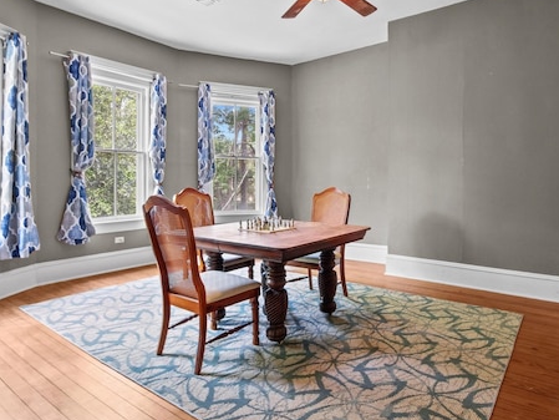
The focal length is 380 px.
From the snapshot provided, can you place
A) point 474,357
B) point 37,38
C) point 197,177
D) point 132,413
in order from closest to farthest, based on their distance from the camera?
point 132,413, point 474,357, point 37,38, point 197,177

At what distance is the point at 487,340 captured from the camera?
8.75 feet

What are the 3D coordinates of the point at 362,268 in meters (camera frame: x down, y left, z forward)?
(0.76, -1.10, 4.95)

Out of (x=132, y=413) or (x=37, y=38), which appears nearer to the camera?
(x=132, y=413)

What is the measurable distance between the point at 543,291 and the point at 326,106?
3.71m

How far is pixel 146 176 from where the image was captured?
5.25m

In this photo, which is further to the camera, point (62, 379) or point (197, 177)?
point (197, 177)

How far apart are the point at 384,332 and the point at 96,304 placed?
2604mm

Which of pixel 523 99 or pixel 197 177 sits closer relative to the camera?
pixel 523 99

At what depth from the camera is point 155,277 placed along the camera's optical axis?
4.59m

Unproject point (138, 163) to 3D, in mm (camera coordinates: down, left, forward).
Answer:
(-636, 1905, 5229)

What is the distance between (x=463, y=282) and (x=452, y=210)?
2.56 ft

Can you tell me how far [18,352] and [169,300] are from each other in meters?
1.14

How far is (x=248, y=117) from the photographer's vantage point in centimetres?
605

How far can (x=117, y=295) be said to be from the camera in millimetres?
3902

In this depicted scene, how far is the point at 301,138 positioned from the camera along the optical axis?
6.09 m

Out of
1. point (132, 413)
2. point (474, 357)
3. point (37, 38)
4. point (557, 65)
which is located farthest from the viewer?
point (37, 38)

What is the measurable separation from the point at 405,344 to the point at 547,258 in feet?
6.38

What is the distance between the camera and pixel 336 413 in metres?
1.92

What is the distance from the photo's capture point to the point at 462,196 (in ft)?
13.2

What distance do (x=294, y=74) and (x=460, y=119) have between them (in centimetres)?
303

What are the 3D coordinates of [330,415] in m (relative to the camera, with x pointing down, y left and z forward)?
(1.01, -0.26, 1.90)

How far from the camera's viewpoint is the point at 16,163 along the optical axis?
12.6 feet
